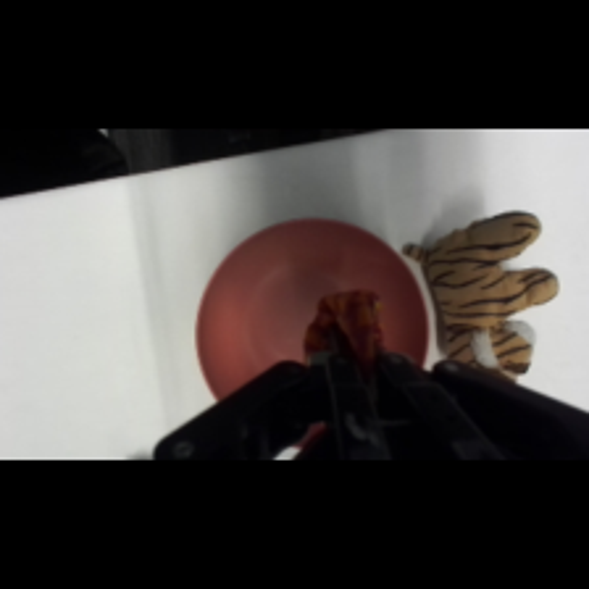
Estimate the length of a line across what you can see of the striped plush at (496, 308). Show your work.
Real size ≈ 12.2 cm
Endpoints: (468, 227), (519, 373)
Apparent size = √((519 - 468)² + (373 - 227)²) = 155 px
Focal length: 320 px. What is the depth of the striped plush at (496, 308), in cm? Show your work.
Distance from the camera = focal length × real size / apparent size = 320 × 12.2 / 155 = 25.2 cm
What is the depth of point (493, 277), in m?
0.24
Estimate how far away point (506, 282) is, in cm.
23.5
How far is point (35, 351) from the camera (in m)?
0.30
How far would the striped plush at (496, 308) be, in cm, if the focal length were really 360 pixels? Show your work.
Distance from the camera = focal length × real size / apparent size = 360 × 12.2 / 155 = 28.3 cm
